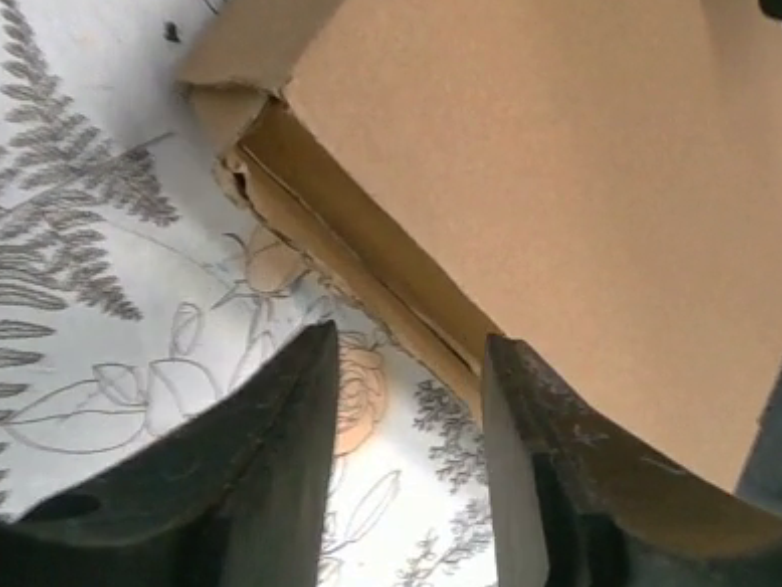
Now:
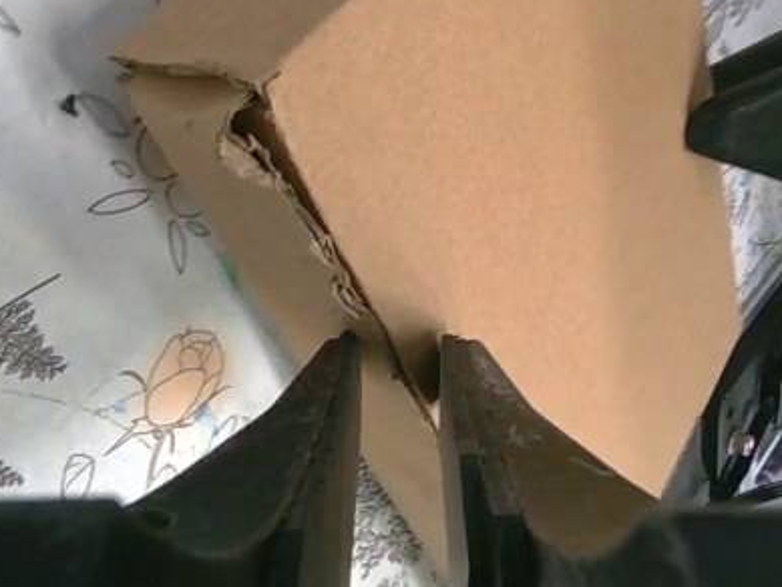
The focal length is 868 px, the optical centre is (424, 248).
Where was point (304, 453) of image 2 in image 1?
on the gripper
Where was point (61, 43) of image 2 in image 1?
out of view
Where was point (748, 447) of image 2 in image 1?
out of view
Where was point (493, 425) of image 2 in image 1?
on the gripper
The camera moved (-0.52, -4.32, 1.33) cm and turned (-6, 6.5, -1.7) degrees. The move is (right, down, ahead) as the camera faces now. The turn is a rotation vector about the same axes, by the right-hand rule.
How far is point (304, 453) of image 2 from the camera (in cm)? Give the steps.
In image 1: it moves with the camera, so can't triangulate
Depth ~ 9.1 cm
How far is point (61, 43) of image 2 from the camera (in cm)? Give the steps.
In image 1: out of view, so can't triangulate
Depth ~ 12.7 cm
